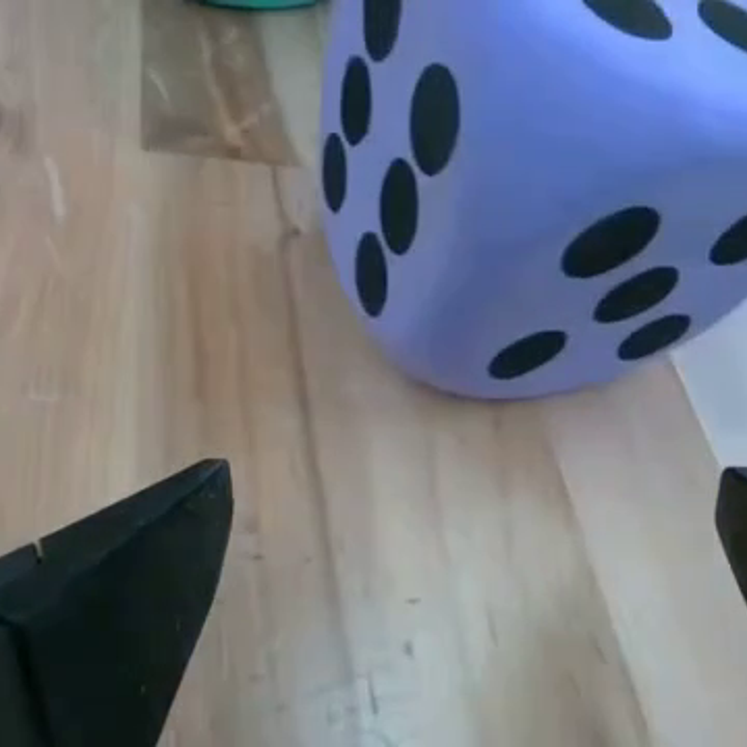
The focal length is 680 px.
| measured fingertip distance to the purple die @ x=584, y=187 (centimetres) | 4.9 |
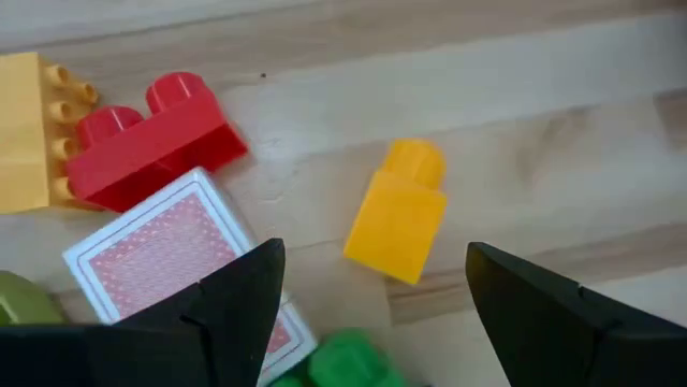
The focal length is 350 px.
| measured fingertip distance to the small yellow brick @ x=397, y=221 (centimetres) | 2.8 |
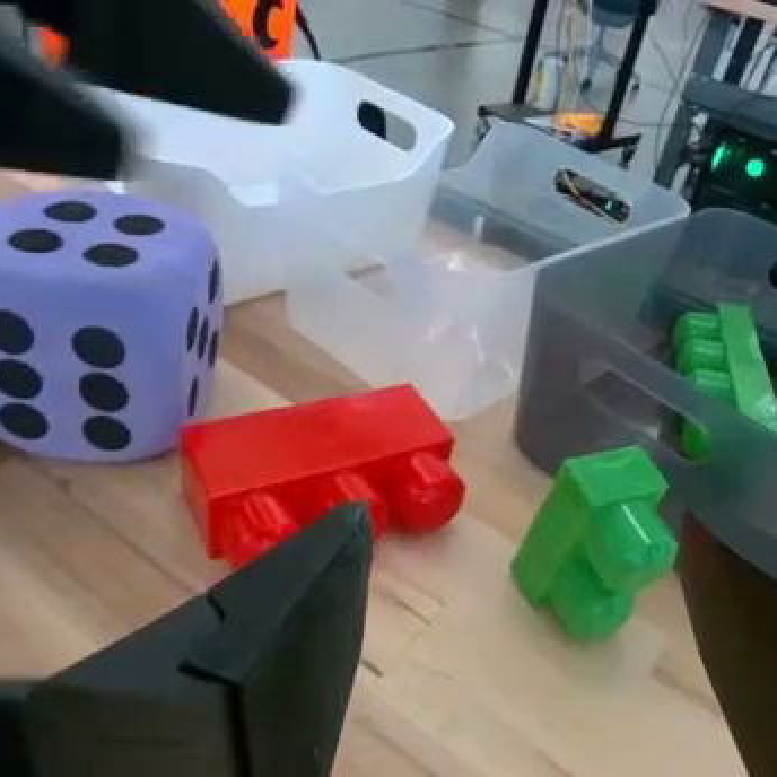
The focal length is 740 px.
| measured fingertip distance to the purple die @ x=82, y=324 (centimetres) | 19.5 |
